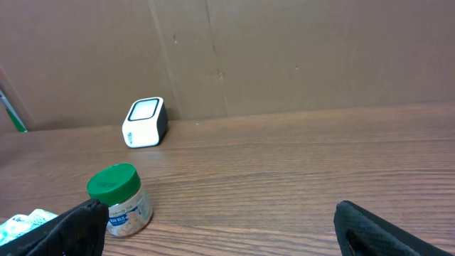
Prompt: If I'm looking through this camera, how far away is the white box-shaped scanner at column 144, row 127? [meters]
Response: 0.549

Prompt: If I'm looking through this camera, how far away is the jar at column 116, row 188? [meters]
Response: 0.294

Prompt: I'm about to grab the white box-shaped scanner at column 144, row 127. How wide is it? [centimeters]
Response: 11.2

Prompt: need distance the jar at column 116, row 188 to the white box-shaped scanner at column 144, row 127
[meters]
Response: 0.272

